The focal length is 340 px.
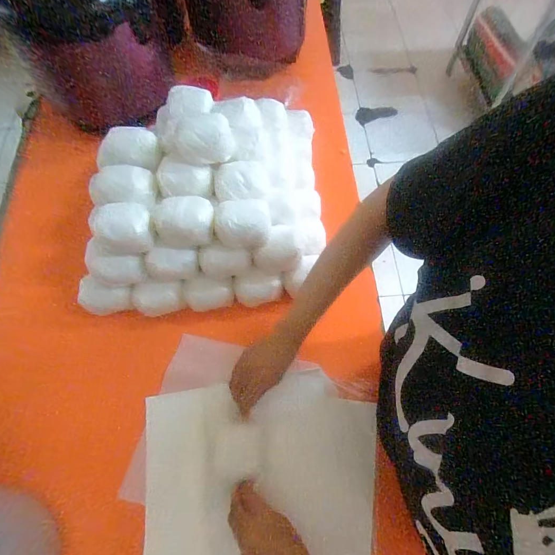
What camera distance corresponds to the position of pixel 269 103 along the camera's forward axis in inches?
23.72

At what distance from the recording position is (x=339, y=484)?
41.2 centimetres

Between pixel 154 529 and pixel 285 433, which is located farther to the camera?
pixel 285 433

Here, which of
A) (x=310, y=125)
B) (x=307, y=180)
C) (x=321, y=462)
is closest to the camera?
(x=321, y=462)

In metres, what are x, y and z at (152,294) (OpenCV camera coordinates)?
(-0.190, 0.028, 0.540)

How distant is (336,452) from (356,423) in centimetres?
4.8

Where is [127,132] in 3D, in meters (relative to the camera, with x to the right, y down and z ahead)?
(-0.222, -0.214, 0.555)

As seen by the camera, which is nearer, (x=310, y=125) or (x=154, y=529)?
(x=154, y=529)

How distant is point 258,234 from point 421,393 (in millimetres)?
323

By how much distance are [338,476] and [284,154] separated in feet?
1.64

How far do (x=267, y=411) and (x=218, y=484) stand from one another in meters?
0.11

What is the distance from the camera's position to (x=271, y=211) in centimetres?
52.2

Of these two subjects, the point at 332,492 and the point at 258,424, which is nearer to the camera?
the point at 332,492

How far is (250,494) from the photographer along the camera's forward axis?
0.41 metres

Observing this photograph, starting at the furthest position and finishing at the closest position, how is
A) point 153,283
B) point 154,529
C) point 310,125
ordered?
1. point 310,125
2. point 153,283
3. point 154,529

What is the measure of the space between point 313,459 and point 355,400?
10.0 cm

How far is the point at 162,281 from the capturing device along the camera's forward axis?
53.3 cm

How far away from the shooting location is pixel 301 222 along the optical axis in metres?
0.55

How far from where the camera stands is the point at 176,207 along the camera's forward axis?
0.50 metres

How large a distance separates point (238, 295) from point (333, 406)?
8.74 inches

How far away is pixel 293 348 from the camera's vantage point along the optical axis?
0.50 m

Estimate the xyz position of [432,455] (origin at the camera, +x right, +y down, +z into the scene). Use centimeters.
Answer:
(11.2, 12.8, 22.6)

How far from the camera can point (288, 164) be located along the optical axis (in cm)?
58.9
